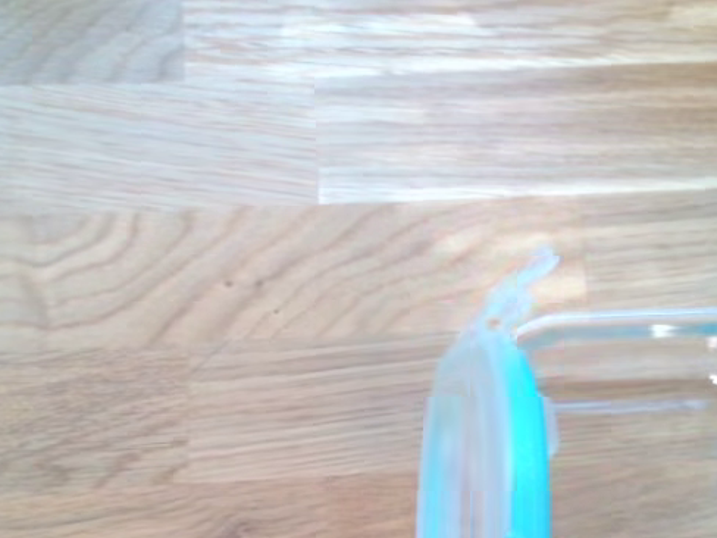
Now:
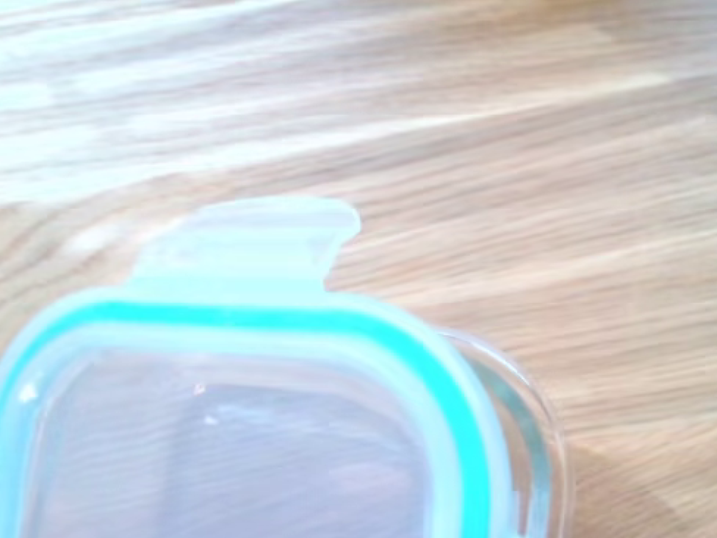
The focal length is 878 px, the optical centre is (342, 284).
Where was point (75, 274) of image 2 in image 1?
[444, 271]
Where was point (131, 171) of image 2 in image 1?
[495, 189]
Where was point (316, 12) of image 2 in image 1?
[658, 77]
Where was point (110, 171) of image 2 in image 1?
[477, 187]
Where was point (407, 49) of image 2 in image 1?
out of view
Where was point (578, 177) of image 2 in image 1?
out of view
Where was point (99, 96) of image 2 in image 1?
[468, 121]
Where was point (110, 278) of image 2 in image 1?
[475, 278]
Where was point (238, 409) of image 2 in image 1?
[586, 400]
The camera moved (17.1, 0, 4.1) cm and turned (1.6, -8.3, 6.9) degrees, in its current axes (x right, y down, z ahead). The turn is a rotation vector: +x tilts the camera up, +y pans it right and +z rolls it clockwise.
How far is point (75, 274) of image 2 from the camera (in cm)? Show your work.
Match in image 1: (444, 271)
Lens distortion: small
Corrected for the turn = (444, 271) rotated by (-1.6, 8.3, -6.9) degrees = (575, 275)
Shift in x = 575 - 75 = 500 px
Pixels from centre = 575 - 342 = 233 px
Depth = (focal length * move right - pixels from centre * move ahead) / shift = (878 * 17.1 - 233 * 4.1) / 500 = (15013.8 - 955.3) / 500 = 14058.5 / 500 = 28.1 cm
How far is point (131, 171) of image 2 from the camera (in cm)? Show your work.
Match in image 1: (495, 189)
Lens distortion: small
Corrected for the turn = (495, 189) rotated by (-1.6, 8.3, -6.9) degrees = (618, 185)
Shift in x = 618 - 131 = 487 px
Pixels from centre = 618 - 342 = 276 px
Depth = (focal length * move right - pixels from centre * move ahead) / shift = (878 * 17.1 - 276 * 4.1) / 487 = (15013.8 - 1131.6) / 487 = 13882.2 / 487 = 28.5 cm
